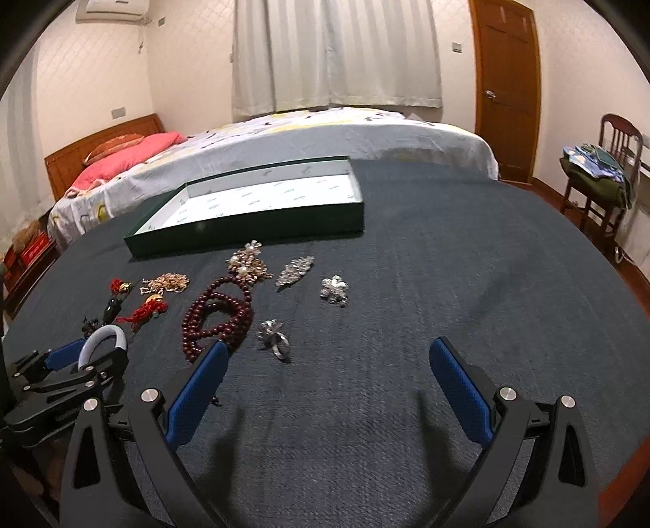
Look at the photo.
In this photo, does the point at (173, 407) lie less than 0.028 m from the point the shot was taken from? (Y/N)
N

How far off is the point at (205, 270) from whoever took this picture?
0.237 m

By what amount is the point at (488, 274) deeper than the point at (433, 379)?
0.064 m

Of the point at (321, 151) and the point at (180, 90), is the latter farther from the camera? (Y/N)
Y

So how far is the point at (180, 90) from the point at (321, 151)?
2.069 m

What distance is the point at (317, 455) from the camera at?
0.103 m

